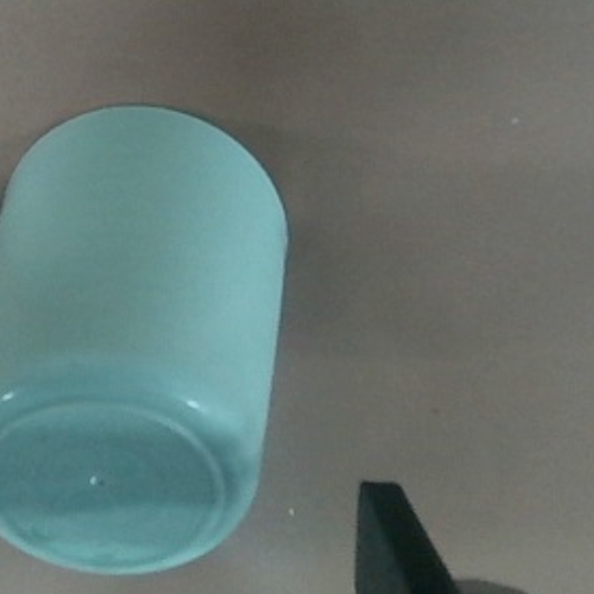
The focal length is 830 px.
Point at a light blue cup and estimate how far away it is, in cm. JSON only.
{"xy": [116, 389], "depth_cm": 13.6}
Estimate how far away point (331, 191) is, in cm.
21.1
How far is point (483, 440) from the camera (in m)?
0.25
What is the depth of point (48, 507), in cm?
15.0
